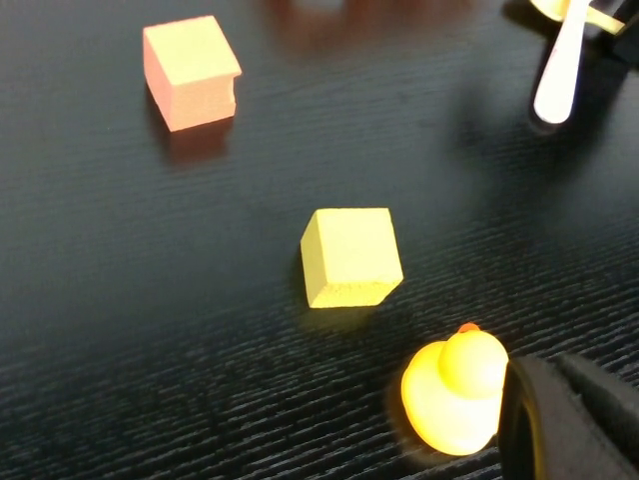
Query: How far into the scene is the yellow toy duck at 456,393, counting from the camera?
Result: The camera's distance to the yellow toy duck at 456,393 comes out to 26.0cm.
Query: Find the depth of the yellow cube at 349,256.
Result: The depth of the yellow cube at 349,256 is 27.0cm.
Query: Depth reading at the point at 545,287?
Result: The image puts the point at 545,287 at a depth of 33.6cm.
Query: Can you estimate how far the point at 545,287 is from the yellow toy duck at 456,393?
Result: The distance from the yellow toy duck at 456,393 to the point at 545,287 is 10.9cm.
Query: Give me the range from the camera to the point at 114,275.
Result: In this image, the depth of the point at 114,275 is roughly 28.2cm.
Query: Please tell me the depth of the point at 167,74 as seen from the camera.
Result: The z-distance from the camera to the point at 167,74 is 29.4cm.
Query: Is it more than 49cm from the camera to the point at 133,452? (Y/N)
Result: N
